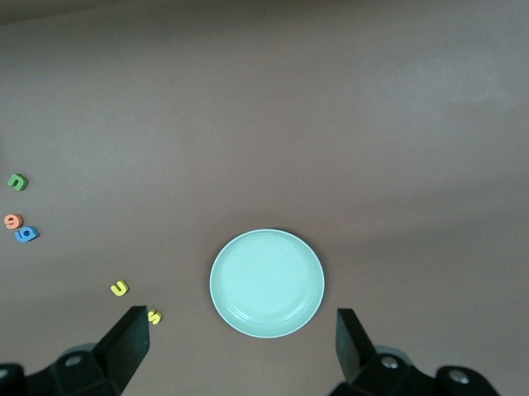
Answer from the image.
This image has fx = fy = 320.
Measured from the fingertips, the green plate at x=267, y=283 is 41.9 centimetres away.
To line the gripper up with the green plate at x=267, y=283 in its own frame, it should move 1.6 centimetres right and 13.8 centimetres down.
